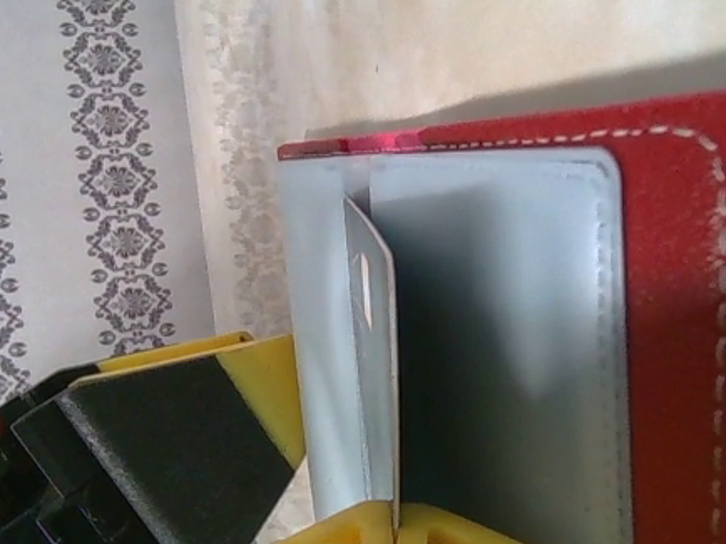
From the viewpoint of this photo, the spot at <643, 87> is 6cm away.
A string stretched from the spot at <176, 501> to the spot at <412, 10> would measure 12cm.
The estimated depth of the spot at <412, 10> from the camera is 11cm.
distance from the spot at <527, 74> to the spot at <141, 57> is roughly 65cm
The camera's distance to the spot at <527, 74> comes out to 8cm.
